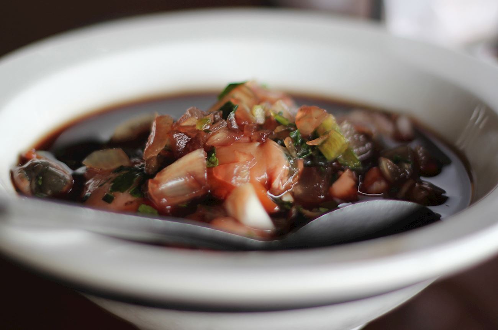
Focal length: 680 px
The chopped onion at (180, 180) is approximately 0.8 centimeters in width.
